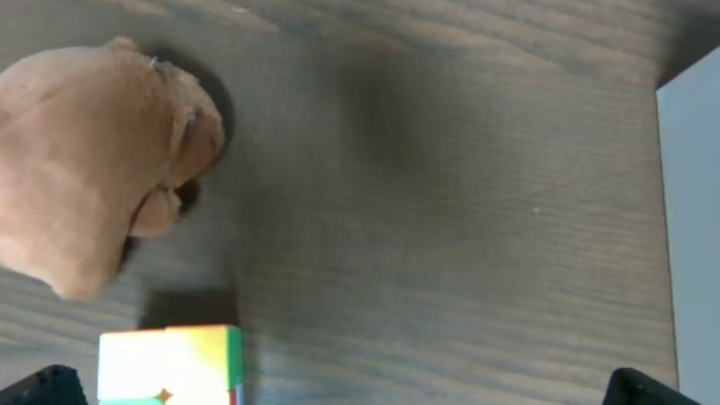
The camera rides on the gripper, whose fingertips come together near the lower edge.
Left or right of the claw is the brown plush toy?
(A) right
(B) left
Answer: B
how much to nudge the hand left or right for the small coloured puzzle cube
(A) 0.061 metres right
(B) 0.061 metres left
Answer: B
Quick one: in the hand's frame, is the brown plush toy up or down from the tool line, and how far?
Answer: 0.003 metres up
